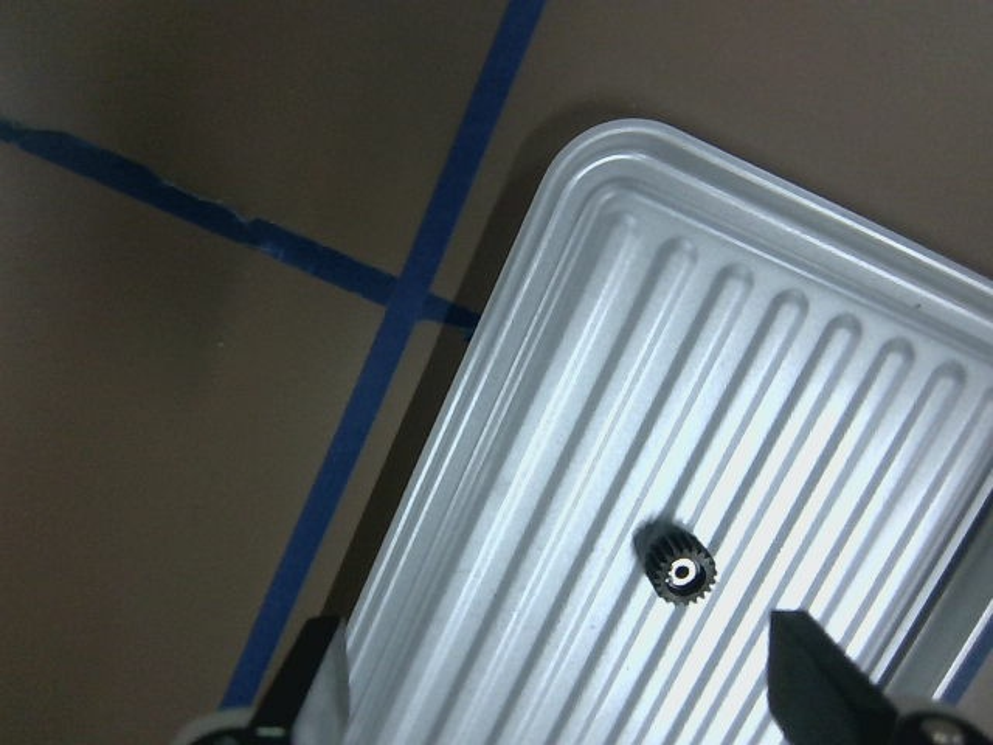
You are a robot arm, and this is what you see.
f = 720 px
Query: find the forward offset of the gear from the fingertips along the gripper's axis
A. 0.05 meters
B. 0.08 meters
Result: B
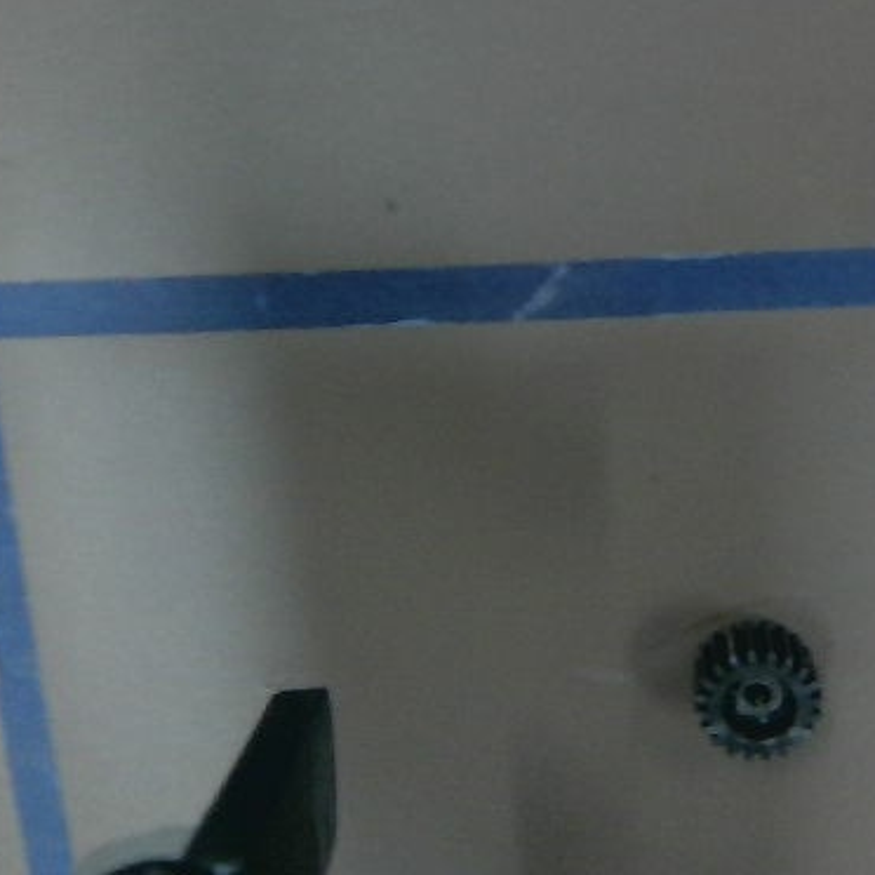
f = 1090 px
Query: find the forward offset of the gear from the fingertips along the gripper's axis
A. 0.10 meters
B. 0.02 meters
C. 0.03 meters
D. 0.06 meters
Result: C
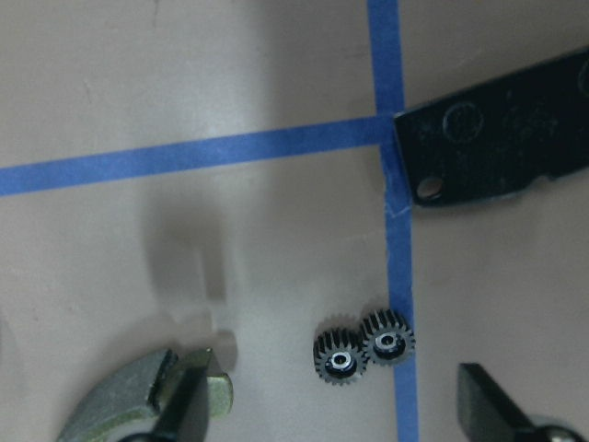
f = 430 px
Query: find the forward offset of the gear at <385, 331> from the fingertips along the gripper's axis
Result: 0.01 meters.
